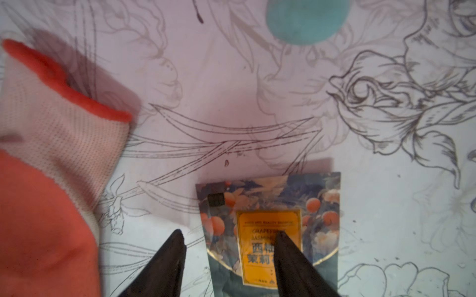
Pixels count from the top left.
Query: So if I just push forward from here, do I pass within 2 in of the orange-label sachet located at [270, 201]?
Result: yes
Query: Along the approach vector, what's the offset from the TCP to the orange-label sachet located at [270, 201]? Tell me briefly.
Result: Roughly 0.3 in ahead of the tips.
